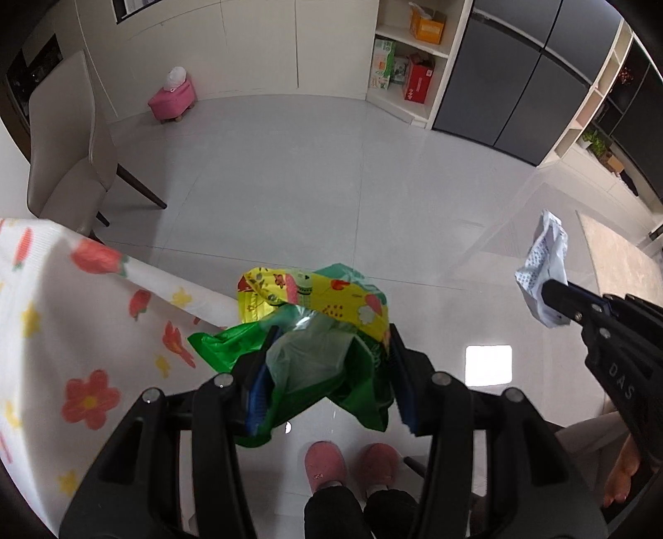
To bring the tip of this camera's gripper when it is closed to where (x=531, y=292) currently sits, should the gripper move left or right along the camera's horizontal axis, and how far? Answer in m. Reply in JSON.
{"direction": "right", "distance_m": 0.139}

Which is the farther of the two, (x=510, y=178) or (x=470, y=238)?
(x=510, y=178)

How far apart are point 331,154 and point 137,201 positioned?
3.380ft

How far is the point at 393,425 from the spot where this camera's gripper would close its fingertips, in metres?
0.751

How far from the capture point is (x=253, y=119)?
1241mm

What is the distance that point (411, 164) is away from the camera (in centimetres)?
112.2

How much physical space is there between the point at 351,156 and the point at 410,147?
0.339m

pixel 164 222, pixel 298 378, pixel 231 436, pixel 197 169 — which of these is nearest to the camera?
pixel 231 436

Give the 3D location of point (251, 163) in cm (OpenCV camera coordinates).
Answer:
(-38.2, -49.6, 108.6)

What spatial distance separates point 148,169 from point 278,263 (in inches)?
40.95

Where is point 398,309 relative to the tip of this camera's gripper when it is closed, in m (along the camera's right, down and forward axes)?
(0.222, 0.103, 0.704)

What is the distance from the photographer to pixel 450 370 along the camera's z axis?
2.470 feet

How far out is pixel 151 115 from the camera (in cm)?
135.6

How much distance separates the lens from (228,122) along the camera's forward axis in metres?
1.234

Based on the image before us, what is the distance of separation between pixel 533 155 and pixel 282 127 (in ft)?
5.293

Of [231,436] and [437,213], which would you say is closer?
[231,436]

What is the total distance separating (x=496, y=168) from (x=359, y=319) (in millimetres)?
1568

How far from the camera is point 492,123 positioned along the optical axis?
42.93 inches

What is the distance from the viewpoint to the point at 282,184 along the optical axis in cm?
103.2

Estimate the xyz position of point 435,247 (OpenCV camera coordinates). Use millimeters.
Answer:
(403, -83, 939)

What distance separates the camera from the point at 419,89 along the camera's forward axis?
3.943 feet

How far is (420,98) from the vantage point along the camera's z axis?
1.253 meters

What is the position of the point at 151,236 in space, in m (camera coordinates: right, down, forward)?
(-0.803, -0.143, 0.913)

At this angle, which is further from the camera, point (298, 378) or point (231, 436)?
point (298, 378)

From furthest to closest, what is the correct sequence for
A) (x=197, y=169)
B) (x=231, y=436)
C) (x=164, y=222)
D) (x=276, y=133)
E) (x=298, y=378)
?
(x=276, y=133), (x=197, y=169), (x=164, y=222), (x=298, y=378), (x=231, y=436)

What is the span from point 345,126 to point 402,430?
4.620 ft

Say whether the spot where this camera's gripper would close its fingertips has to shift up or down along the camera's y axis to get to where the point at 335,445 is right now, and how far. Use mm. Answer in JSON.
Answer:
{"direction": "down", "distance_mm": 513}
